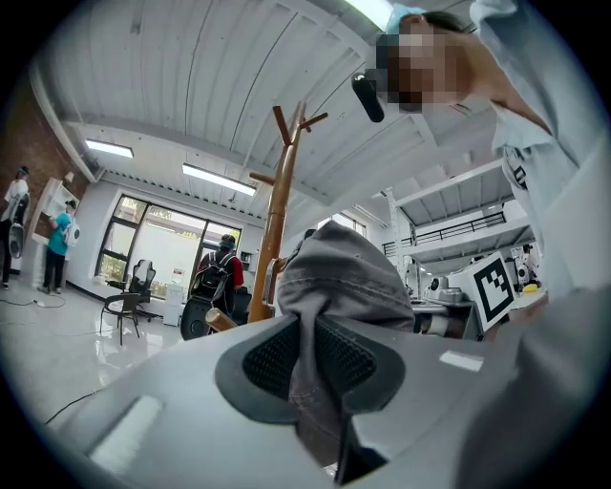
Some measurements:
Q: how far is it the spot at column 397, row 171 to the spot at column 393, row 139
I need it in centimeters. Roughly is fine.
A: 45 centimeters
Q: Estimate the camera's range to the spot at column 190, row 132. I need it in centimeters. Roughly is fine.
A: 141 centimeters
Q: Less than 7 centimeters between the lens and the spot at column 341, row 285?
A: nope
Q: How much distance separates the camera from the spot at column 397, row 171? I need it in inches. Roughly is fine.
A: 68 inches
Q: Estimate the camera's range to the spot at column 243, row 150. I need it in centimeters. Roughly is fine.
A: 184 centimeters
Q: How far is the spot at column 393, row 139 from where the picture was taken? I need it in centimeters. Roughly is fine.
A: 146 centimeters
